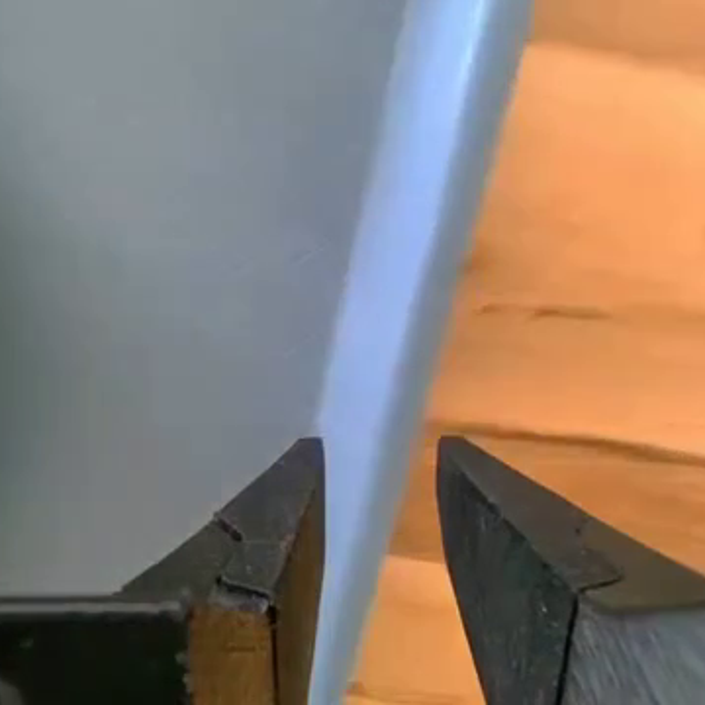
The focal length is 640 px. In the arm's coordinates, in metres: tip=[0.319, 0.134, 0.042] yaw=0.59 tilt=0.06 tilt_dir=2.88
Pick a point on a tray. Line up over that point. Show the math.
Tray: at (402, 294)
Going straight down, the gripper lands at: (378, 369)
Error right in the picture ~ 0.006 m
Error up in the picture ~ 0.019 m
Picture right, in the arm's axes = (cos(yaw), sin(yaw)) = (cos(0.59), sin(0.59)) = (0.831, 0.556)
Picture up, in the arm's axes = (-sin(yaw), cos(yaw)) = (-0.556, 0.831)
Move = error right * picture right + error up * picture up = 0.006 * (0.831, 0.556) + 0.019 * (-0.556, 0.831) = (-0.006, 0.019) m
New position = tip + move = (0.319, 0.134) + (-0.006, 0.019) = (0.313, 0.153) m
Distance to move = sqrt((-0.006)**2 + 0.019**2) = 0.01992 m
Lined up before the move (within 0.02 m)? 0.01992 < 0.02, so yes
